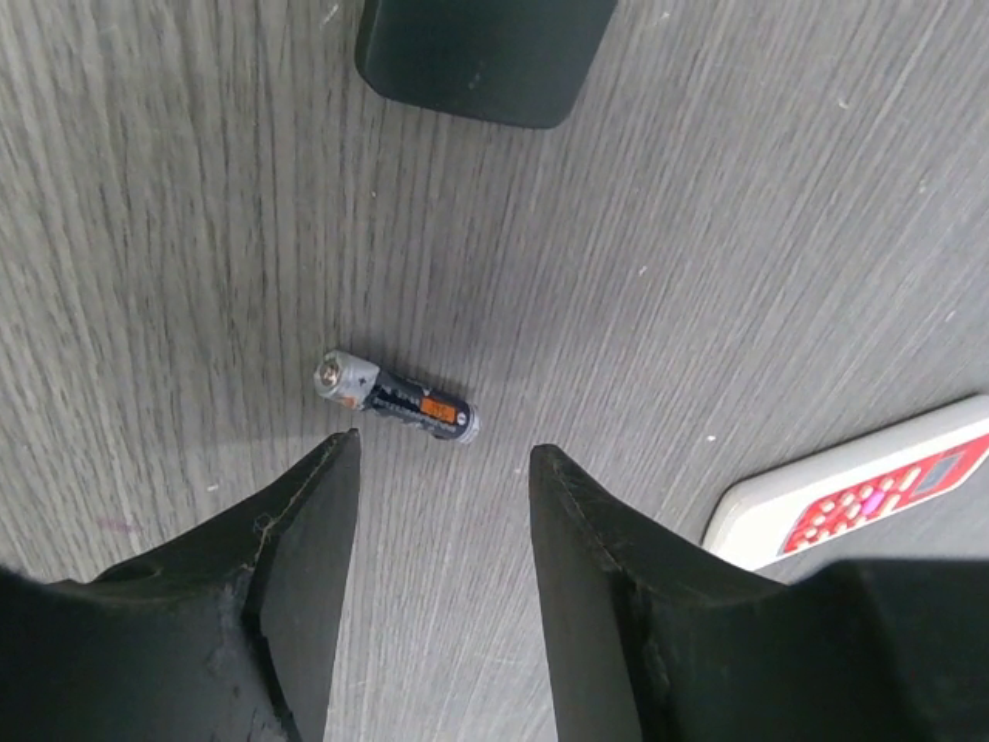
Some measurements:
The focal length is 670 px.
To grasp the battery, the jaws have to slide left.
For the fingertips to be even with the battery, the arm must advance 5 millimetres.
